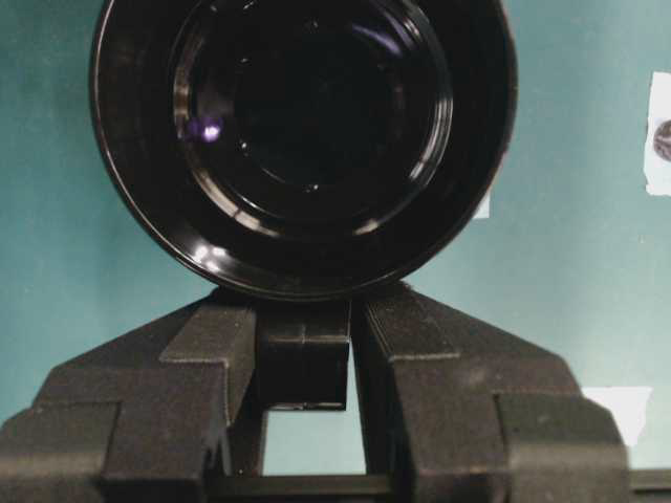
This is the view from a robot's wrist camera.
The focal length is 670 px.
What distance is the spot at <522, 271> from the camera at in cm?
18.4
What distance is the spot at <518, 161> from the camera at in cm?
17.9
What distance is the spot at <499, 228> from the camera at in cm?
18.3
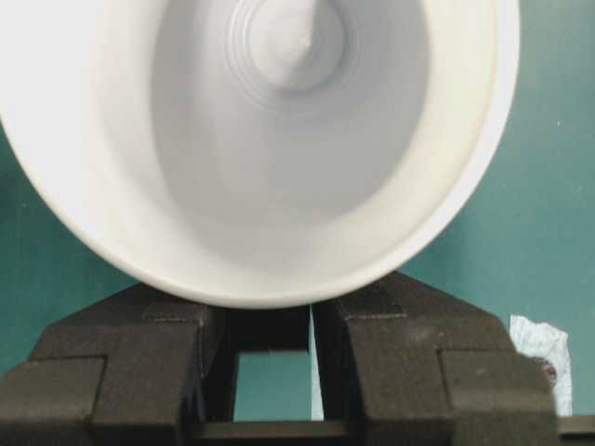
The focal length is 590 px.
What distance is the spot at <61, 313> from the camera at in cm?
17.5
What distance is the spot at <427, 271> from the camera at in cm?
17.4
What distance is the spot at <96, 281> from the camera at in cm?
17.6
